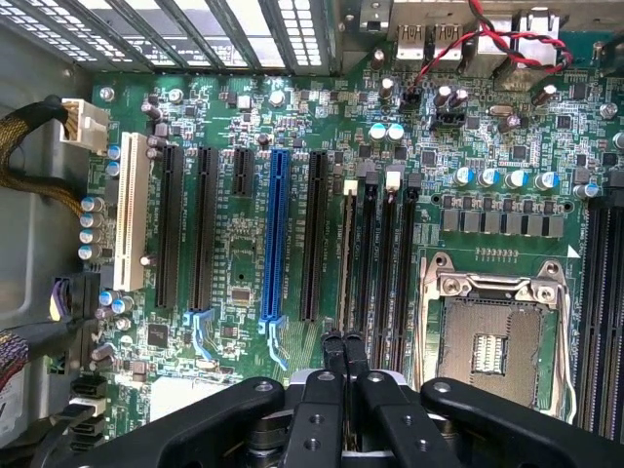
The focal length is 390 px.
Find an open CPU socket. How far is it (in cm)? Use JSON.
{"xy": [492, 346], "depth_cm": 19.9}
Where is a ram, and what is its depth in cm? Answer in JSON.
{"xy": [349, 256], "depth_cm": 20.5}
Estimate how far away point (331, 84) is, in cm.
20.8
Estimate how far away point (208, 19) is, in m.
0.161
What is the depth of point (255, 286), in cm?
21.4
